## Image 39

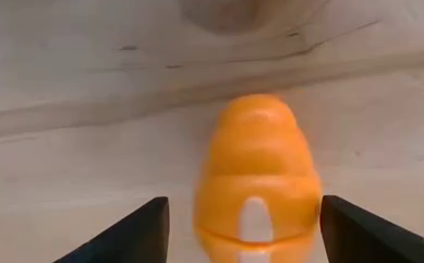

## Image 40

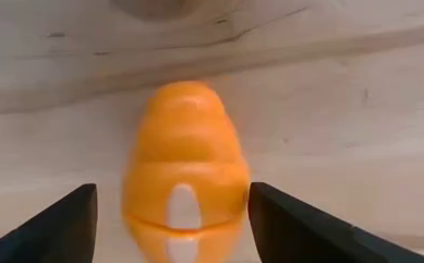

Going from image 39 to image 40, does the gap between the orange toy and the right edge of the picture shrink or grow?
grow
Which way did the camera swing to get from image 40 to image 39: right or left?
left
